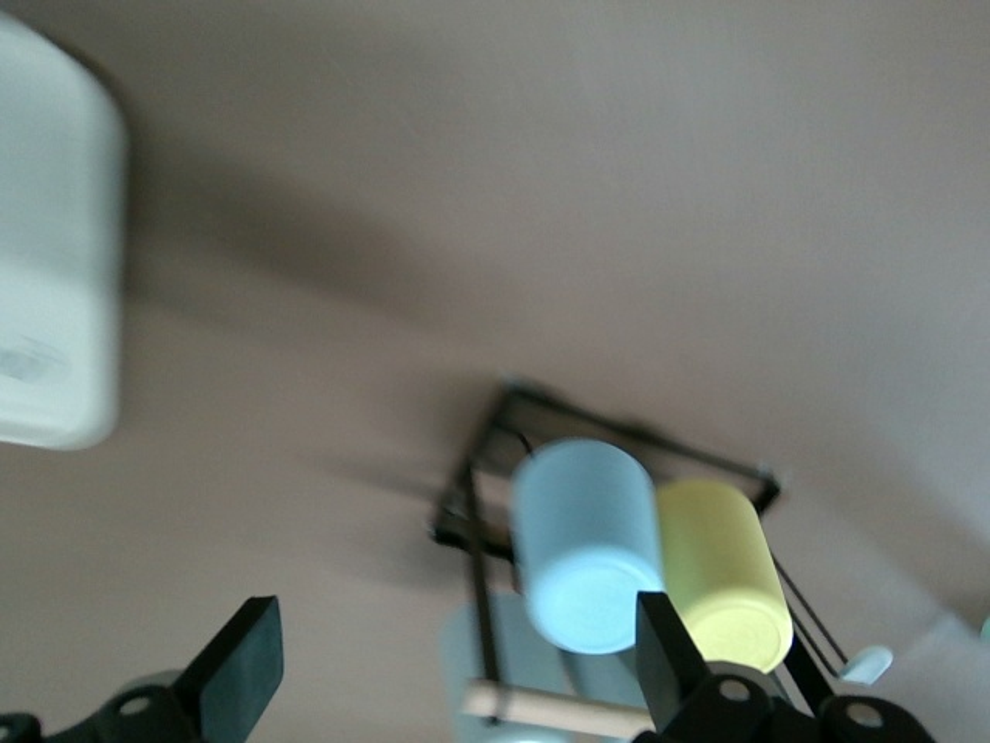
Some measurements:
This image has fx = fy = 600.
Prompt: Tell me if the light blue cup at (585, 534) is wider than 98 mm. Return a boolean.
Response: false

